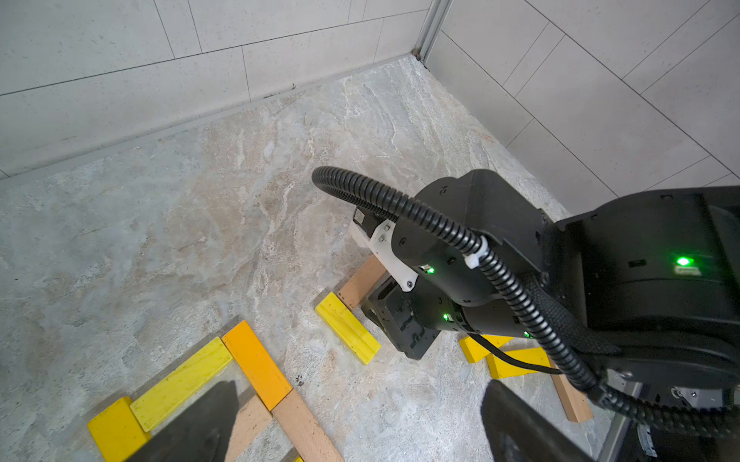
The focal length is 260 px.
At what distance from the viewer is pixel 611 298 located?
127 millimetres

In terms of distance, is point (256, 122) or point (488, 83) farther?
point (488, 83)

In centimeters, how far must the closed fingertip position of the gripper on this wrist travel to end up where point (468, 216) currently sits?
8.6

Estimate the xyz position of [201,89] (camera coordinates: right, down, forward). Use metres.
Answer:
(-0.240, -0.217, 0.393)

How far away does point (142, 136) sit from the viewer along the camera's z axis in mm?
363

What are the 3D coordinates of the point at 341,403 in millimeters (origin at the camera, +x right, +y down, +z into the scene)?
(-20, 171, 293)

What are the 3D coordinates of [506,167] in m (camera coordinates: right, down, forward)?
(0.306, -0.146, 0.537)

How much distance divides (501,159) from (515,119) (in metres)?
0.120

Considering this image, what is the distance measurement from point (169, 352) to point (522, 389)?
43.8cm

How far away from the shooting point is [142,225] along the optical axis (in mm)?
316

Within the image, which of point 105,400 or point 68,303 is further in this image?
point 68,303

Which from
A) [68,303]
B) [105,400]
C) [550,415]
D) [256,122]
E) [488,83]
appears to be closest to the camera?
[105,400]

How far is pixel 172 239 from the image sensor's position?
317 millimetres

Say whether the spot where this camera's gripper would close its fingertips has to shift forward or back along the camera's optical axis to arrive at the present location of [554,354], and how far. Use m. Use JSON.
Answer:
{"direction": "forward", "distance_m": 0.024}

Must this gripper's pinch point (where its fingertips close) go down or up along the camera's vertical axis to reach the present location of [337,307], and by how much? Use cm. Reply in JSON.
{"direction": "down", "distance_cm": 2.6}

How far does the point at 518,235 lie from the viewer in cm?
12.8

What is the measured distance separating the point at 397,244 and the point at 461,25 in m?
0.651

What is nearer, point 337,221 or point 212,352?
point 212,352

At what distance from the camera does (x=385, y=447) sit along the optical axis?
0.286 metres

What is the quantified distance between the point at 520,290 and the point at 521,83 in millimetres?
610

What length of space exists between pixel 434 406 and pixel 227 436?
0.958 ft

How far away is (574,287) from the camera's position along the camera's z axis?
5.55 inches

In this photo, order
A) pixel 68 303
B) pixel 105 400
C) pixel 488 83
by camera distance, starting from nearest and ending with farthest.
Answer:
pixel 105 400 → pixel 68 303 → pixel 488 83

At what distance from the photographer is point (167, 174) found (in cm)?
35.0

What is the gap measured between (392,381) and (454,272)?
0.225 meters

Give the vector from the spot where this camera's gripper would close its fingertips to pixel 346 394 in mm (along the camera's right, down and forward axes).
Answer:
(-15, 114, 202)

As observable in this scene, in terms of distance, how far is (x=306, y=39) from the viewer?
0.441 metres
